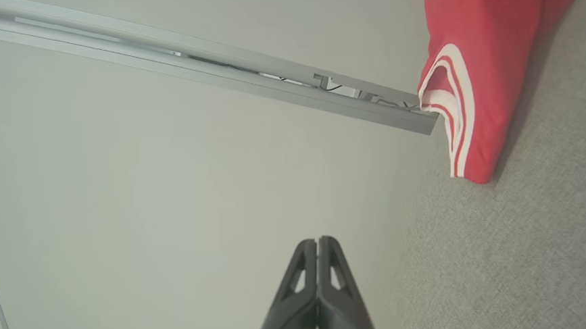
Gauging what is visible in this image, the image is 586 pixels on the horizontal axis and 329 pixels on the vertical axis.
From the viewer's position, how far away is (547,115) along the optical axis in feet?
0.65

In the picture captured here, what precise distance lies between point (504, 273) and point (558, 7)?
16.7cm

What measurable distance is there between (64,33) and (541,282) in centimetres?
61.1

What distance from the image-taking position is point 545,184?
0.608 ft

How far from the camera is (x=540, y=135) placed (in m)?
0.20

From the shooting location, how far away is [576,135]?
171 mm

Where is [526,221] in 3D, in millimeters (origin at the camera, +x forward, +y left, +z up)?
(193, -142, -35)

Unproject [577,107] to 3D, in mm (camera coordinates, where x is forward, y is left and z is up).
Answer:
(175, -157, 32)

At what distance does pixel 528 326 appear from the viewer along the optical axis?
17.0 centimetres

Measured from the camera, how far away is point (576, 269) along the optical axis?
14.9cm

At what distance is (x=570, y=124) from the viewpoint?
178 mm

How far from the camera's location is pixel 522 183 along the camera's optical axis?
0.20m

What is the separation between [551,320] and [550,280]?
0.80 inches
